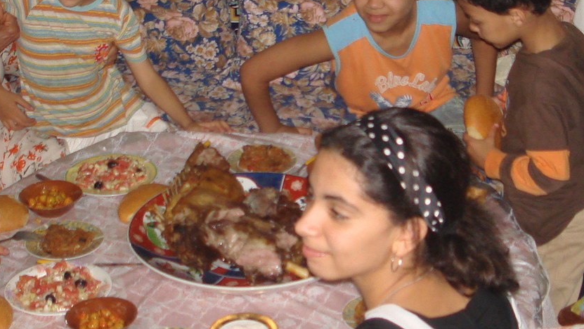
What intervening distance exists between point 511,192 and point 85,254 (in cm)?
142

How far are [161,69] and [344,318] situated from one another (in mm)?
2733

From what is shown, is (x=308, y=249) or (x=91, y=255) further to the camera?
(x=91, y=255)

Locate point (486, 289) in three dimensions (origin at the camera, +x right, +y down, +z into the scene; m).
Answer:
(0.41, 0.26, 2.07)

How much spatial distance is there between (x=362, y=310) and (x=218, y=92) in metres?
2.59

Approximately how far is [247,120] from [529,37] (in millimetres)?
1721

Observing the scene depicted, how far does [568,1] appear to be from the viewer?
479 cm

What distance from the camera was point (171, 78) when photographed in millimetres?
4941

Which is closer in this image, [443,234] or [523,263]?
[443,234]

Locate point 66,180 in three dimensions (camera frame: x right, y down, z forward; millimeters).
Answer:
(-727, 50, 3228)

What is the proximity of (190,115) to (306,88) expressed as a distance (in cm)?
74

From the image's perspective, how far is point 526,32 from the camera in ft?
10.5

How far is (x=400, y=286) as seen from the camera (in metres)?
2.06

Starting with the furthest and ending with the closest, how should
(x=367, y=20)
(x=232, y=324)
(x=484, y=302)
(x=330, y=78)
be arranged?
(x=330, y=78) > (x=367, y=20) > (x=232, y=324) > (x=484, y=302)

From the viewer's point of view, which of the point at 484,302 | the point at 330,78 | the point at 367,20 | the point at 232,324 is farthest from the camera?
the point at 330,78

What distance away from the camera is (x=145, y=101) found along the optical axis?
14.6ft

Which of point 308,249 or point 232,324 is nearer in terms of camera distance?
point 308,249

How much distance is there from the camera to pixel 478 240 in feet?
6.85

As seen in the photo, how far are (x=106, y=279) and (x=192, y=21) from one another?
2.48 metres

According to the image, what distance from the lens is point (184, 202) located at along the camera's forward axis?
2832mm

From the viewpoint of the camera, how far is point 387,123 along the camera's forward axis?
6.64ft

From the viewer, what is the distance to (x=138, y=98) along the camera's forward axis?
443 centimetres

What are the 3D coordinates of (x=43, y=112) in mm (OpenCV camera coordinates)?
(-1050, -219, 4224)
